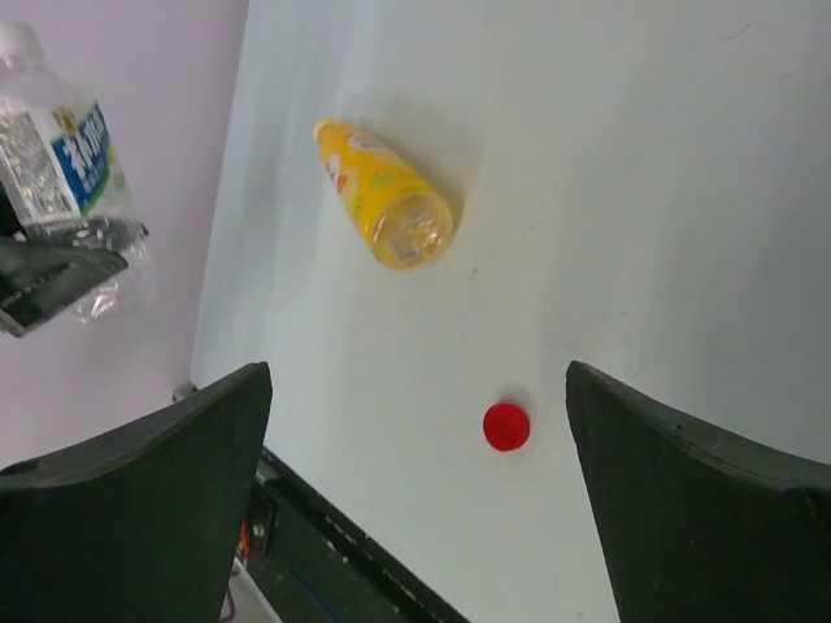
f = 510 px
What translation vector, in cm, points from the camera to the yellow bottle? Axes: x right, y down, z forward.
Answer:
-1.8, -7.5, 36.6
